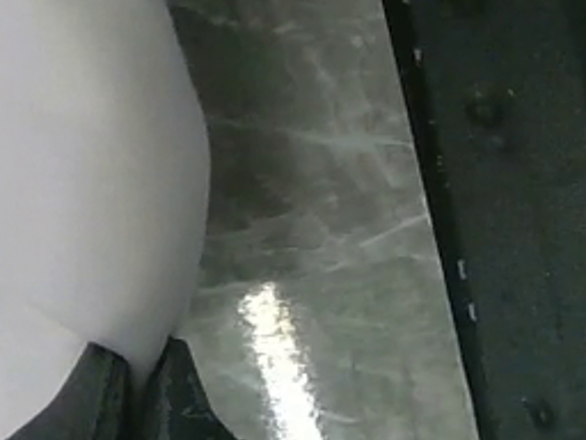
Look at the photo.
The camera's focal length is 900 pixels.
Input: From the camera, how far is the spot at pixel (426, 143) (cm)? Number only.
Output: 22.2
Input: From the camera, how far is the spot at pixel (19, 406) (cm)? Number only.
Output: 22.9
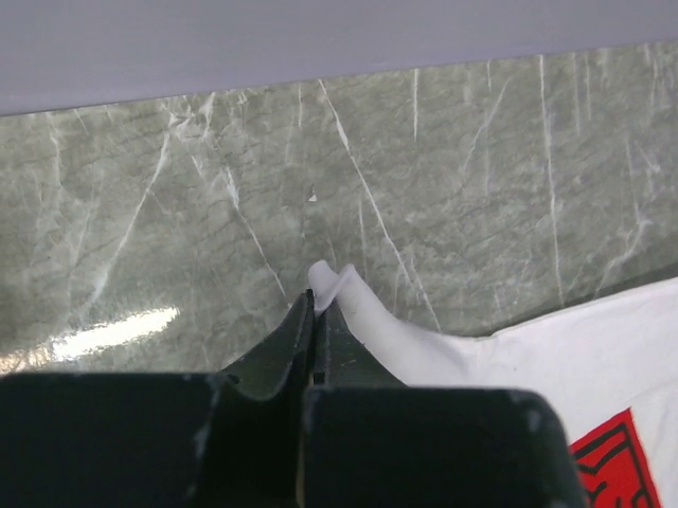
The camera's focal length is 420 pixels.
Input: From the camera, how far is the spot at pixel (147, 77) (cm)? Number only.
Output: 29.1
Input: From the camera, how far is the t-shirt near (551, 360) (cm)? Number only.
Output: 37.3
